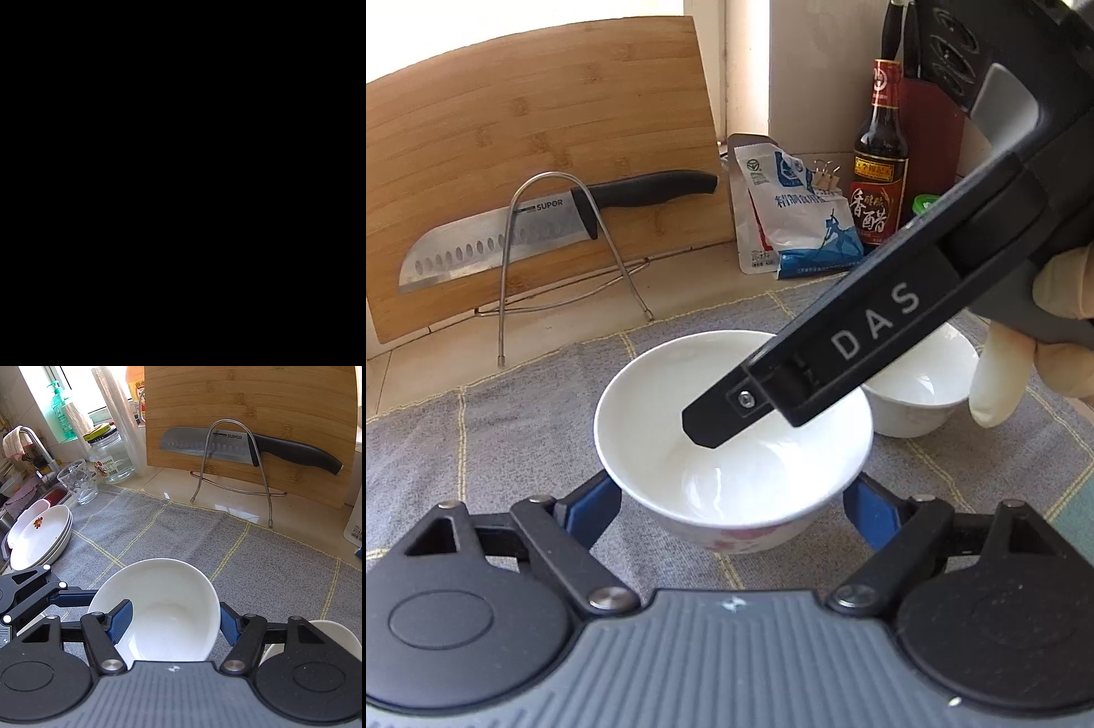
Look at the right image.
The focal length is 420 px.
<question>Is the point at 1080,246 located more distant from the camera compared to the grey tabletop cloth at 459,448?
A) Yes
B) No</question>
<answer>B) No</answer>
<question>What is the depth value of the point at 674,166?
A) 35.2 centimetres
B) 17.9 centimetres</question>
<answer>A) 35.2 centimetres</answer>
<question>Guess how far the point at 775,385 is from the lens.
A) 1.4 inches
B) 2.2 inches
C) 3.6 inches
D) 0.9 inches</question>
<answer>C) 3.6 inches</answer>
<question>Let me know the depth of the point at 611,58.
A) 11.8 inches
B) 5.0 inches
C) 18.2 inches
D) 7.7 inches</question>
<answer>A) 11.8 inches</answer>
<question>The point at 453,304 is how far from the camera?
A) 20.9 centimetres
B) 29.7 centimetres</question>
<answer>B) 29.7 centimetres</answer>
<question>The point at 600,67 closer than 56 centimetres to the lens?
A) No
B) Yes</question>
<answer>B) Yes</answer>
